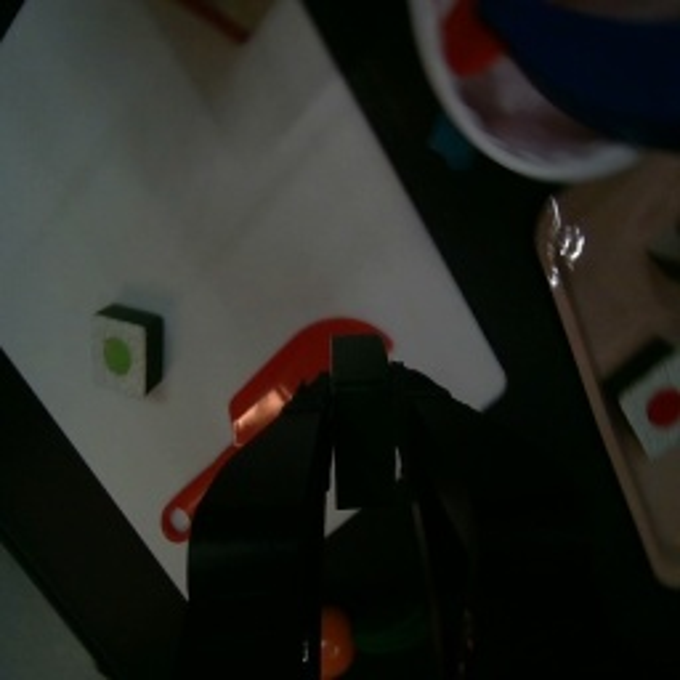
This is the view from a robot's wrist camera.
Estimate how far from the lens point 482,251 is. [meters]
0.234m.

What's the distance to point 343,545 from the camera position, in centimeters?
28.8cm.

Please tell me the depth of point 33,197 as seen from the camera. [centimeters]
26.5cm.

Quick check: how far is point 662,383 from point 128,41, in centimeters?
33.8cm.

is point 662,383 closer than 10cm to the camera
No.

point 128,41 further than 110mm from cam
Yes.

